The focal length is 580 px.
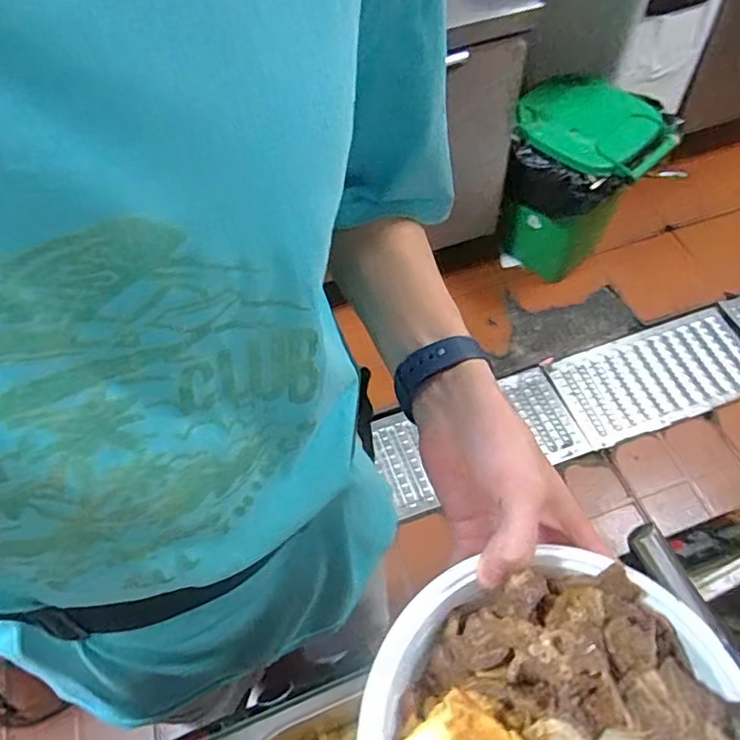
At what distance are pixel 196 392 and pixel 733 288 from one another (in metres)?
2.046

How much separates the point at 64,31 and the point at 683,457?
5.468ft

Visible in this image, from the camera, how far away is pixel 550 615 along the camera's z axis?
277mm

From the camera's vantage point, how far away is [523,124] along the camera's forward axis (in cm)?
145.8

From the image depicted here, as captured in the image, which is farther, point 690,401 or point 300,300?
point 690,401

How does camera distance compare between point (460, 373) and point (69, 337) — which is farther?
point (460, 373)

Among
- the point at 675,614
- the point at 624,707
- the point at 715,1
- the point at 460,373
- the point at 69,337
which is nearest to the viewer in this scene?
the point at 69,337

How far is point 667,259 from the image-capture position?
1.970m

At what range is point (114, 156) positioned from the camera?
18.7 cm

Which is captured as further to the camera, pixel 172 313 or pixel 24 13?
pixel 172 313

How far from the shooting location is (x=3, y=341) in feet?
0.652

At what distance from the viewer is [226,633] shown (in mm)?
402

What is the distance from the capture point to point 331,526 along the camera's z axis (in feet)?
1.401

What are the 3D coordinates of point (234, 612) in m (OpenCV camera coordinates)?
(-0.091, 0.164, 0.394)

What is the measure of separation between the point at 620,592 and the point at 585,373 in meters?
1.517

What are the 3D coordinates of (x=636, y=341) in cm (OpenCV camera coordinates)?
(80.9, -8.6, 174.0)

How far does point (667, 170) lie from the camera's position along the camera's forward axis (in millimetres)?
2013

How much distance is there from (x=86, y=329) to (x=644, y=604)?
0.272 m

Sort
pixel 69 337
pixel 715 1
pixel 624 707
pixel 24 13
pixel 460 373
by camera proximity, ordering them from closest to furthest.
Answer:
pixel 24 13
pixel 69 337
pixel 624 707
pixel 460 373
pixel 715 1

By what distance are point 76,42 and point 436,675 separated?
297 mm

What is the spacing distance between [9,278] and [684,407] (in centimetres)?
176.8

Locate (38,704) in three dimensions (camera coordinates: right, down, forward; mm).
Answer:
(-709, 718, 1256)

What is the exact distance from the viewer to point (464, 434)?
317 millimetres
